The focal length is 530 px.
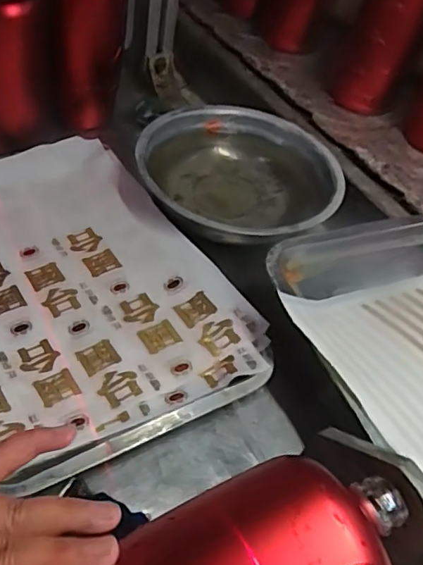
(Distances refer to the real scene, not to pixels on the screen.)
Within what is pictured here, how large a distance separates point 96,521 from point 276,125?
1.595 ft

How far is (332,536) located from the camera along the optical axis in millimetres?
238

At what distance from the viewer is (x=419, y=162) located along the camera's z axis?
2.158 ft

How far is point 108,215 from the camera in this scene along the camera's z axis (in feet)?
1.754

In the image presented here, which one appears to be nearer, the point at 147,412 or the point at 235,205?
the point at 147,412

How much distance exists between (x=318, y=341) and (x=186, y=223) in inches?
7.01

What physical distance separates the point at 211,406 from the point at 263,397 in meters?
0.057

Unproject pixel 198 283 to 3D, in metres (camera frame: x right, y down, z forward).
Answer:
(-0.016, 0.002, 0.487)

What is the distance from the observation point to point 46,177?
1.831 ft

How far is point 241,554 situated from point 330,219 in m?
0.355

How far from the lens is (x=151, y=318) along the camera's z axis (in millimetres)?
460

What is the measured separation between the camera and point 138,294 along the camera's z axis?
474 millimetres

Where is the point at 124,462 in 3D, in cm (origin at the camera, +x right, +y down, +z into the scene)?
(-6.6, 13.3, 38.3)

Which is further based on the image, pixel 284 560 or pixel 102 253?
pixel 102 253

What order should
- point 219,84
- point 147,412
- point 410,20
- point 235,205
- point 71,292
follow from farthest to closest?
point 219,84 > point 410,20 > point 235,205 > point 71,292 > point 147,412

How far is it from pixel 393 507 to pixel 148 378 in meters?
0.200

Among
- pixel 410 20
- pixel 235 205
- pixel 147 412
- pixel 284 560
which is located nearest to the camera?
pixel 284 560

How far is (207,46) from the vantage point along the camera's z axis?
0.772 metres

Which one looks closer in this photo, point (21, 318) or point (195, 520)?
point (195, 520)

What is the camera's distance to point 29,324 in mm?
430

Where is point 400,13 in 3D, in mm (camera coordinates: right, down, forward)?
(192, -285, 637)

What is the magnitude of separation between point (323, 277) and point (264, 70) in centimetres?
38.2

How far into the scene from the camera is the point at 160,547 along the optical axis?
23.8 cm
